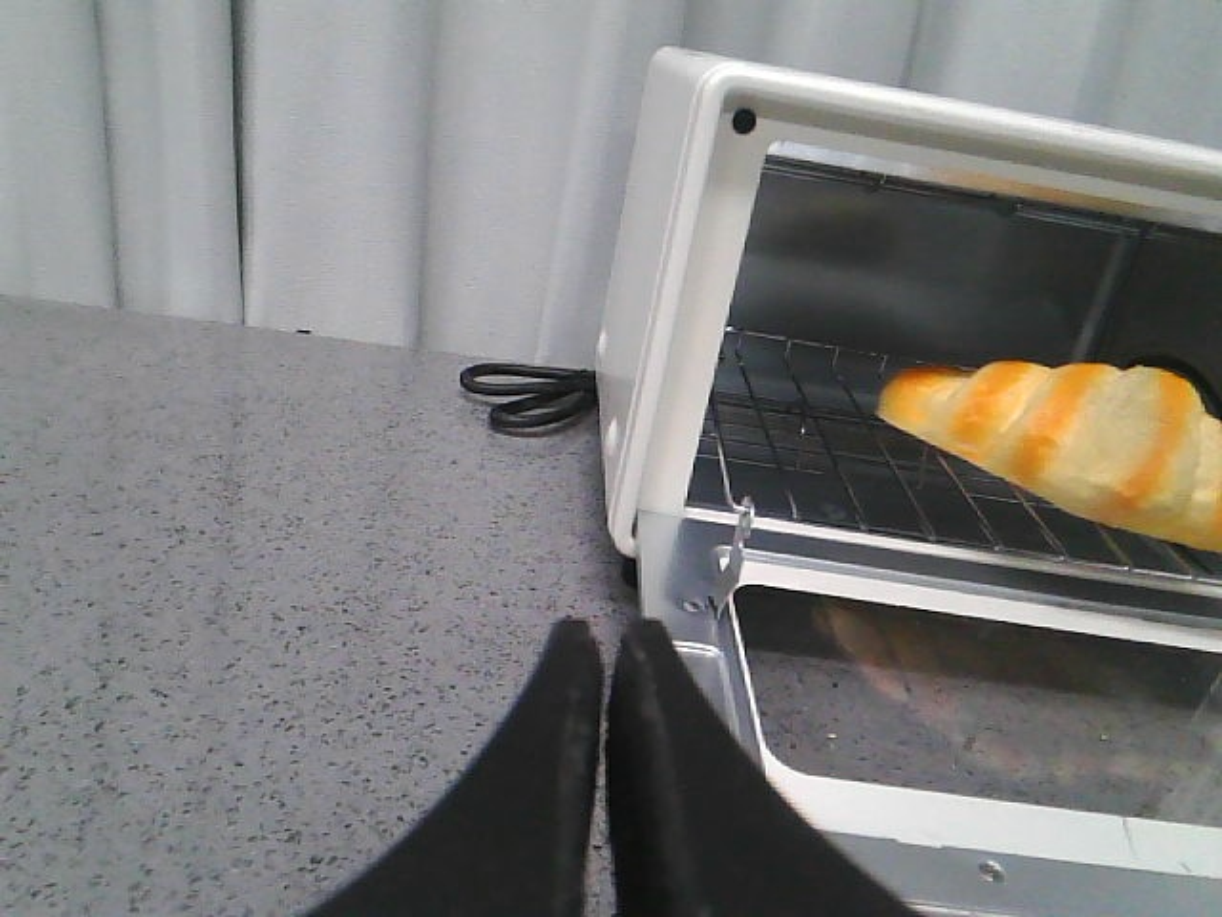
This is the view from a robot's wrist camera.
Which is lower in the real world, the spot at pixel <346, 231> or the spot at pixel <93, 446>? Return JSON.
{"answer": "spot at pixel <93, 446>"}
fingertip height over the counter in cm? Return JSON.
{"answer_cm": 13.9}
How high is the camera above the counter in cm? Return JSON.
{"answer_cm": 21.4}
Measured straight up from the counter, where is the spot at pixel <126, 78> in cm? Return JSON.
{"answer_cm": 14.0}
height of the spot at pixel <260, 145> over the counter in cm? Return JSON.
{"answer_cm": 11.5}
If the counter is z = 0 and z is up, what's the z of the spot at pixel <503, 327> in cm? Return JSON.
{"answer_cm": 1.9}
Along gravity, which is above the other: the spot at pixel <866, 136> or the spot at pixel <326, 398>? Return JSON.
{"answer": "spot at pixel <866, 136>"}
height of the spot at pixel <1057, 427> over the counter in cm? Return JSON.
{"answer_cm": 10.8}
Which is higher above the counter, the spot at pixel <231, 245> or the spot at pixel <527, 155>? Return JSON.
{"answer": "spot at pixel <527, 155>"}
